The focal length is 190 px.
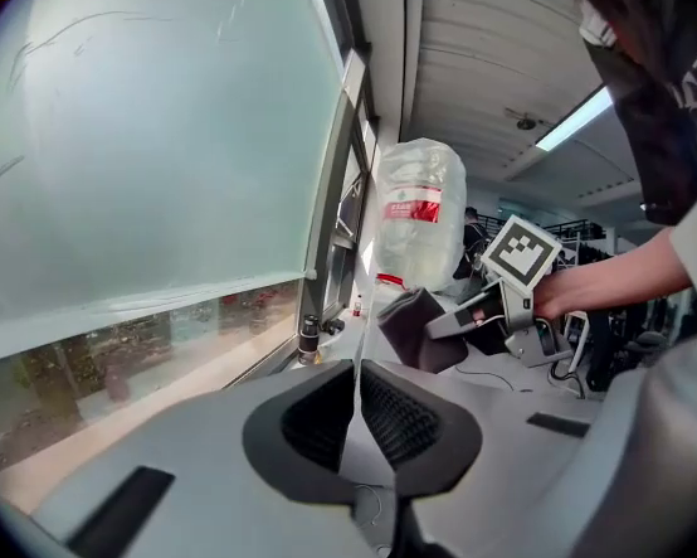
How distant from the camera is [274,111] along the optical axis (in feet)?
1.646

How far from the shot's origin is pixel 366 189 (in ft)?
6.153

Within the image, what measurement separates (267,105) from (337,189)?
1.943ft

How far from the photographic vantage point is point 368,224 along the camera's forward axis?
6.300 ft

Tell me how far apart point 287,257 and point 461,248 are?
2.353ft

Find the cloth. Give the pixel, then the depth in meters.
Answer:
(412, 325), 0.250 meters

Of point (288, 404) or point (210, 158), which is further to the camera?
point (210, 158)

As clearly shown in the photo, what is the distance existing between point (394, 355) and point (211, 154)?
71.5cm

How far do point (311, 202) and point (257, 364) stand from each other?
838mm

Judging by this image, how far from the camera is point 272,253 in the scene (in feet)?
2.438

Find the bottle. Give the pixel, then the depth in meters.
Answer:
(418, 210), 0.484 meters

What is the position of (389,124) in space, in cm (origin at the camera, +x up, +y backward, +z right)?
(176.9, -176.0, 46.0)

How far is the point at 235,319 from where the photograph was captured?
708 mm

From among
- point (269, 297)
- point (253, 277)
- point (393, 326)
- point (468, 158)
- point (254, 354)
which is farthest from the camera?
point (468, 158)

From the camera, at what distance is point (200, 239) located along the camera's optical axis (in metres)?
0.411

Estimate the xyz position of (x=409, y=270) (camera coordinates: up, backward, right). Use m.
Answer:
(0.024, -0.531, 0.175)

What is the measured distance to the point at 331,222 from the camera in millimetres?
1029

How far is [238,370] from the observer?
66.4cm

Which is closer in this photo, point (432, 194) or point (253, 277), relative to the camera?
point (432, 194)
